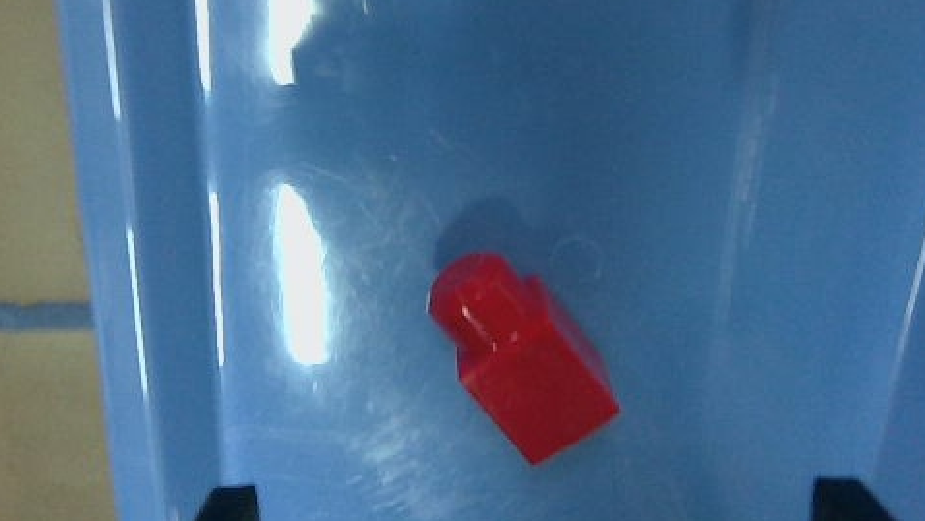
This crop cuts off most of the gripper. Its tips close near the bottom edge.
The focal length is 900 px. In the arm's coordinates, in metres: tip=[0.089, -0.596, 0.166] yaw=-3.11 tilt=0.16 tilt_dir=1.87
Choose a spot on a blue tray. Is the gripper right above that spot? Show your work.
Blue tray: at (680, 20)
Where the gripper would land: (494, 312)
Error right in the picture ≈ 0.055 m
Error up in the picture ≈ 0.072 m
Picture right, in the arm's axes = (cos(yaw), sin(yaw)) = (cos(-3.11), sin(-3.11)) = (-1.000, -0.032)
Picture up, in the arm's axes = (-sin(yaw), cos(yaw)) = (0.032, -1.000)
Move = error right × picture right + error up × picture up = 0.055 × (-1.000, -0.032) + 0.072 × (0.032, -1.000) = (-0.053, -0.074) m
New position = tip + move = (0.089, -0.596) + (-0.053, -0.074) = (0.036, -0.670) m
Distance to move = √((-0.053)² + (-0.074)²) = 0.091 m
Lined up (within 0.02 m)? 0.091 ≥ 0.02, so no
